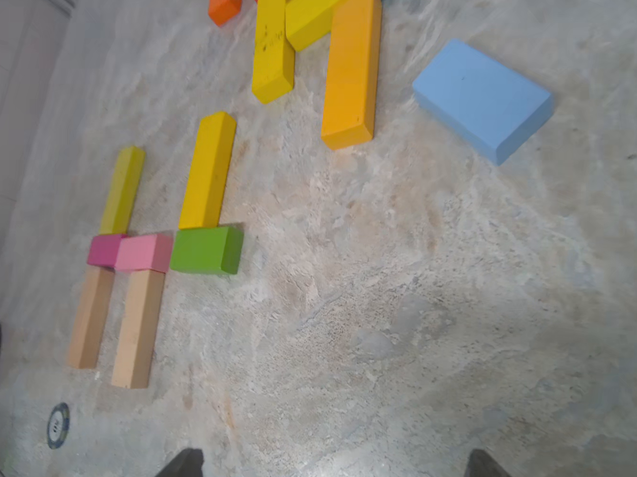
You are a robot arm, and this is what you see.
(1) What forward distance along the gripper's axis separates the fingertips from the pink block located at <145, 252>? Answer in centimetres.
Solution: 19.0
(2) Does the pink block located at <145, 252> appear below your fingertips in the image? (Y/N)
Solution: N
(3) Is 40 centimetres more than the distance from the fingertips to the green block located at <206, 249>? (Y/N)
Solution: Y
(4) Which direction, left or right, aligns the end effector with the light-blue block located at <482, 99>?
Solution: right
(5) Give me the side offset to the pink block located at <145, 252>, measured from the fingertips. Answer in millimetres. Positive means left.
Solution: 159
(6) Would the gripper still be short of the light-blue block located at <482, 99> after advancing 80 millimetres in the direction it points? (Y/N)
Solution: Y
